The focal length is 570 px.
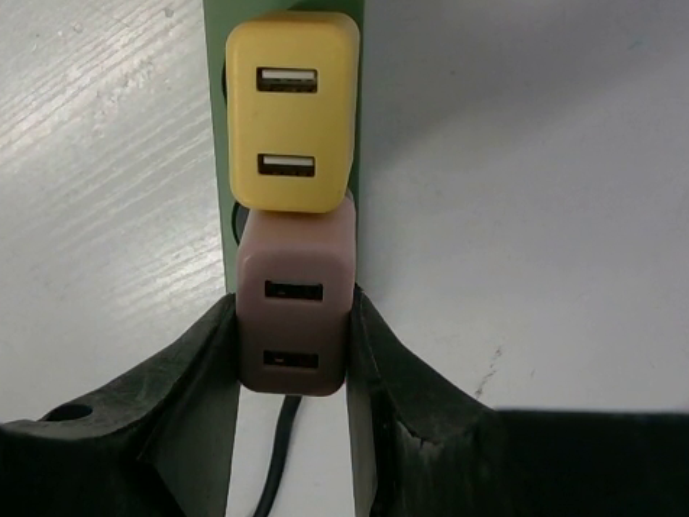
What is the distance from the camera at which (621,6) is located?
178 mm

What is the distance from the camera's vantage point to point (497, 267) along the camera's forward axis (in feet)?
0.72

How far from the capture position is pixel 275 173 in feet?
0.40

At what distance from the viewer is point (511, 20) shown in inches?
7.10

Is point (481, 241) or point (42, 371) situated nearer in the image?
point (481, 241)

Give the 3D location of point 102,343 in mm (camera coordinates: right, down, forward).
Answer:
(-104, 37, 240)

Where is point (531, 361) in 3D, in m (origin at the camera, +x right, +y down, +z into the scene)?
(0.077, 0.042, 0.239)

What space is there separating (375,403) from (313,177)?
58 millimetres

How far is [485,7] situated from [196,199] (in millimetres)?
119

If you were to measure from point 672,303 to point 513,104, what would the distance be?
103 millimetres

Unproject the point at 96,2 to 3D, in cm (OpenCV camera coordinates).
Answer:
(-8.2, -8.4, 17.9)

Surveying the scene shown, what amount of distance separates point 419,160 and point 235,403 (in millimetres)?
140

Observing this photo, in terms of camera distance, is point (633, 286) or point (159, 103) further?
point (633, 286)

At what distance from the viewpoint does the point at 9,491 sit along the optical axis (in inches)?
1.20

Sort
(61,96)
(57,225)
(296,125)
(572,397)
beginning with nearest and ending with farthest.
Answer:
(296,125)
(61,96)
(57,225)
(572,397)

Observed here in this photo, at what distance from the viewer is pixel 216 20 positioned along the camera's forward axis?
0.16 m

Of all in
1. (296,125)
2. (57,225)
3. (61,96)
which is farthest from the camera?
(57,225)

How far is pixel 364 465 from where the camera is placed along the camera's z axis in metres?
0.03

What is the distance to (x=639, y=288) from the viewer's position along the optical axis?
22.3 centimetres

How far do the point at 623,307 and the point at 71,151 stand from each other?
218 millimetres

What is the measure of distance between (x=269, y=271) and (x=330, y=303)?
0.050 feet

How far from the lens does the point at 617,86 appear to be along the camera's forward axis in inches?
7.44

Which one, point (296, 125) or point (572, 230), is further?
point (572, 230)
